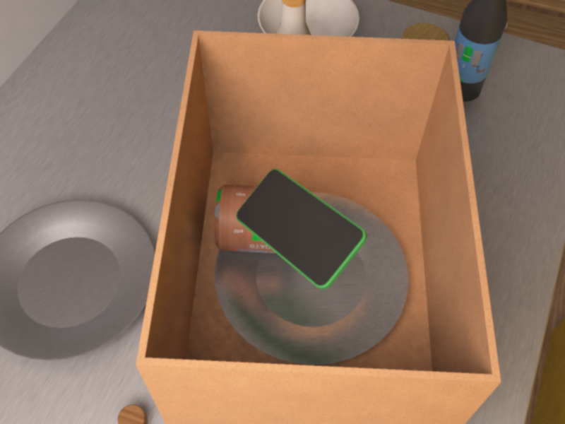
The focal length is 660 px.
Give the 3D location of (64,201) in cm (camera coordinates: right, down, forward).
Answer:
(-28.6, -1.3, 87.2)

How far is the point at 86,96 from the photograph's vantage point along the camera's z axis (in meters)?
1.002

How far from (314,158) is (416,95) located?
179 mm

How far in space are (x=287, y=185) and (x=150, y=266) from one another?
208 mm

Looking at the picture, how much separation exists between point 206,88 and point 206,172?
0.370 feet

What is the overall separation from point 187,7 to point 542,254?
68.5 cm

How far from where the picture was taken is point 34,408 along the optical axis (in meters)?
0.746

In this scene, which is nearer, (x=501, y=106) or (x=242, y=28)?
(x=501, y=106)

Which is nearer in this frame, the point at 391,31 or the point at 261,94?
the point at 261,94

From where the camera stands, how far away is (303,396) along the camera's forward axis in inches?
23.47

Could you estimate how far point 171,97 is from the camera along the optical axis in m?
1.003

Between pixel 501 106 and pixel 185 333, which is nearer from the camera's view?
pixel 185 333

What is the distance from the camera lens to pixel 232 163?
932 mm

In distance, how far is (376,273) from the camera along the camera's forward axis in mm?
831

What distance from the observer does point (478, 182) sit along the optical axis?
92.2cm

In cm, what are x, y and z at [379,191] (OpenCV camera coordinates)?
(13.3, -2.8, 90.9)

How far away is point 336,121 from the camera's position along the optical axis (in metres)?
0.876
